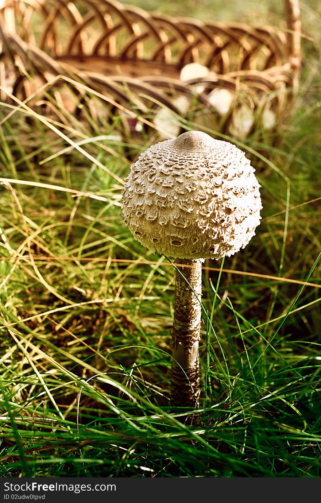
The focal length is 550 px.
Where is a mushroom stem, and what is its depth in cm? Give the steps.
Location: (186, 334)
Edge pixels: (184, 406), (188, 258)
Size in pixels = sqrt((188 - 184)^2 + (406 - 258)^2) = 148 px
Real size: about 9.7 cm
Distance = focal length * real size / size in pixels = 550 * 9.7 / 148 = 36.0 cm
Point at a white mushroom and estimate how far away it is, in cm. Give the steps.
Location: (192, 225)
Edge pixels: (184, 405), (196, 131)
Size in pixels = sqrt((196 - 184)^2 + (405 - 131)^2) = 274 px
Real size: about 15.2 cm
Distance = focal length * real size / size in pixels = 550 * 15.2 / 274 = 30.5 cm
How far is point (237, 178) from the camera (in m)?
0.308
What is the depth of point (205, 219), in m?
0.297
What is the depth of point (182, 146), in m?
0.317
